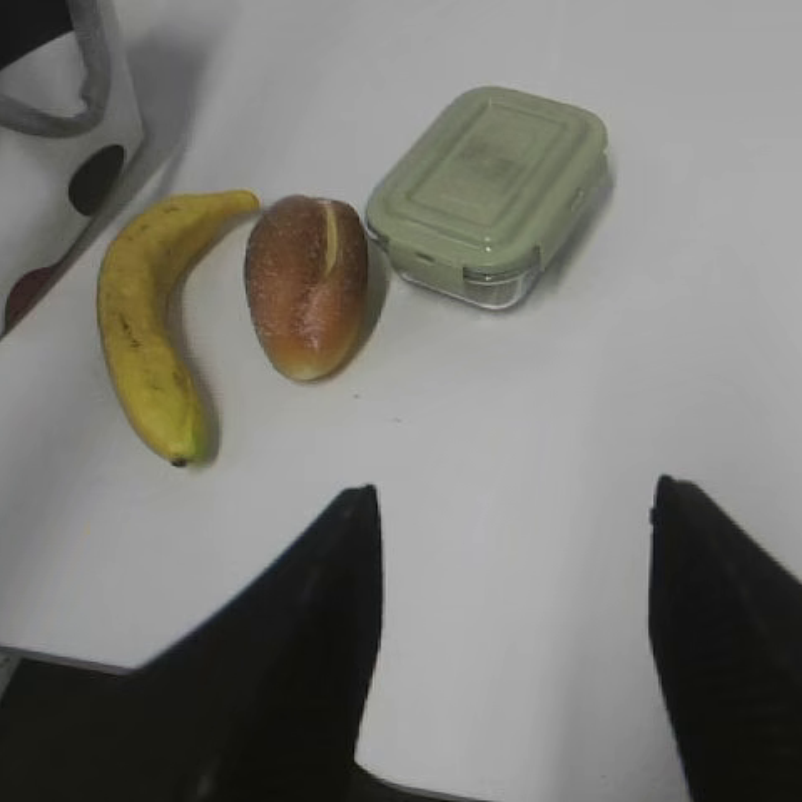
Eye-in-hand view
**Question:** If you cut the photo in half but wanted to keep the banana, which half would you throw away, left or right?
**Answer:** right

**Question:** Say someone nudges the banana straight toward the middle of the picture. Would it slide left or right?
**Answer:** right

